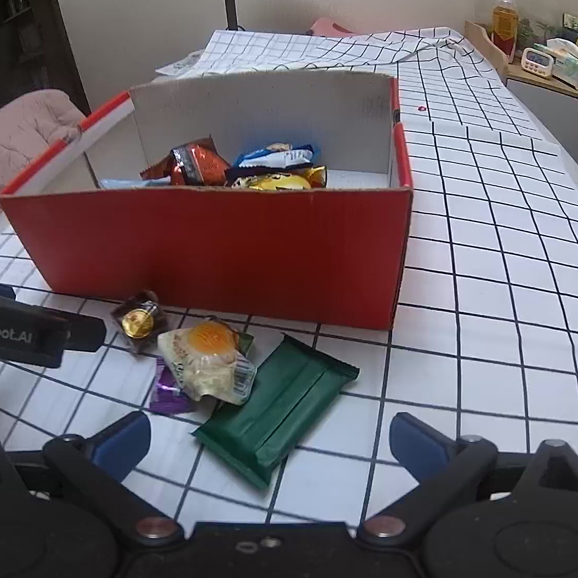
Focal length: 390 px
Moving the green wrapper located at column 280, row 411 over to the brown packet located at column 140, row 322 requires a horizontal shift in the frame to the left.
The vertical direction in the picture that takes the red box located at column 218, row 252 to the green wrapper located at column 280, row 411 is down.
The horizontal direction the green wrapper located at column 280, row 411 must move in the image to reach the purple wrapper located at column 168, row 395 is left.
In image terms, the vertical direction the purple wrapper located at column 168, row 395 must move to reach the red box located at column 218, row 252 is up.
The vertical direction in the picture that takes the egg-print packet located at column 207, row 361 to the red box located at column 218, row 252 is up.
